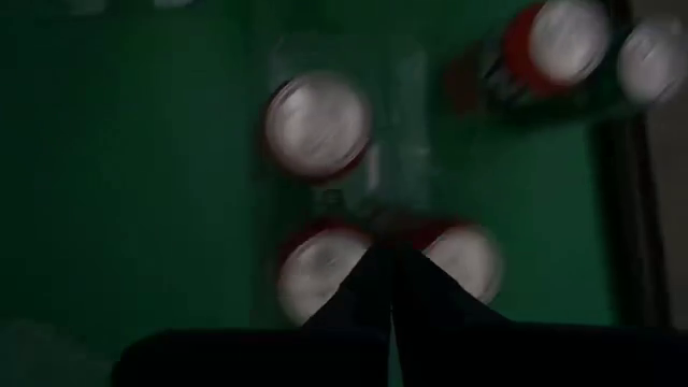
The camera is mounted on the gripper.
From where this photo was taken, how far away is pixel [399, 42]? Approx. 33.6 cm
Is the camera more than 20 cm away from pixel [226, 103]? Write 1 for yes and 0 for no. 1
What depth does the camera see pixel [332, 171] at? Approx. 20.0 cm
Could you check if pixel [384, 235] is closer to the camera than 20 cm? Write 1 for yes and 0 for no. 0
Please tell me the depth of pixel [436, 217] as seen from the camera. Approx. 35.0 cm
